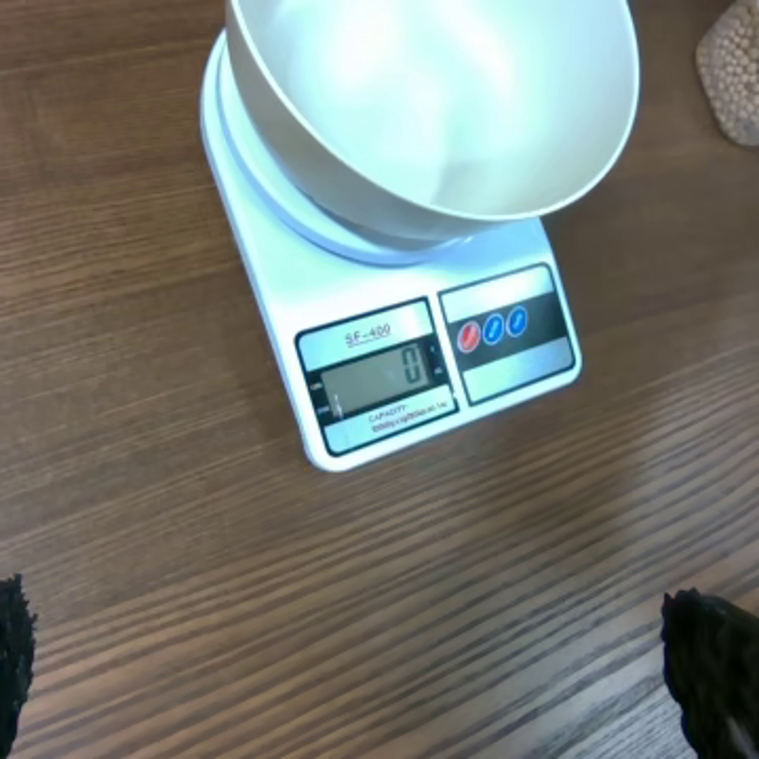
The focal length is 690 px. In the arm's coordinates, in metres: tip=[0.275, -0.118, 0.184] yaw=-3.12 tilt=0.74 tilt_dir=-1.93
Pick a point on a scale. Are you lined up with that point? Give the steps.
Scale: at (426, 344)
Where the gripper would land if lowered vertically: (201, 561)
Offset right in the picture ≈ 0.092 m
Offset up in the picture ≈ 0.097 m
Picture right, in the arm's axes = (cos(yaw), sin(yaw)) = (cos(-3.12), sin(-3.12)) = (-1.000, -0.022)
Picture up, in the arm's axes = (-sin(yaw), cos(yaw)) = (0.022, -1.000)
Move = offset right * picture right + offset up * picture up = 0.092 * (-1.000, -0.022) + 0.097 * (0.022, -1.000) = (-0.090, -0.099) m
Target = tip + move = (0.275, -0.118) + (-0.090, -0.099) = (0.185, -0.217) m
Distance to move = sqrt((-0.090)^2 + (-0.099)^2) = 0.134 m
Lined up (within 0.02 m)? 0.134 >= 0.02, so no
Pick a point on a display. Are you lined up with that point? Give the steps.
Display: at (378, 378)
Where the gripper would land if lowered vertically: (201, 561)
Offset right in the picture ≈ 0.069 m
Offset up in the picture ≈ 0.080 m
Picture right, in the arm's axes = (cos(yaw), sin(yaw)) = (cos(-3.12), sin(-3.12)) = (-1.000, -0.022)
Picture up, in the arm's axes = (-sin(yaw), cos(yaw)) = (0.022, -1.000)
Move = offset right * picture right + offset up * picture up = 0.069 * (-1.000, -0.022) + 0.080 * (0.022, -1.000) = (-0.067, -0.082) m
Target = tip + move = (0.275, -0.118) + (-0.067, -0.082) = (0.208, -0.200) m
Distance to move = sqrt((-0.067)^2 + (-0.082)^2) = 0.106 m
Lined up (within 0.02 m)? 0.106 >= 0.02, so no
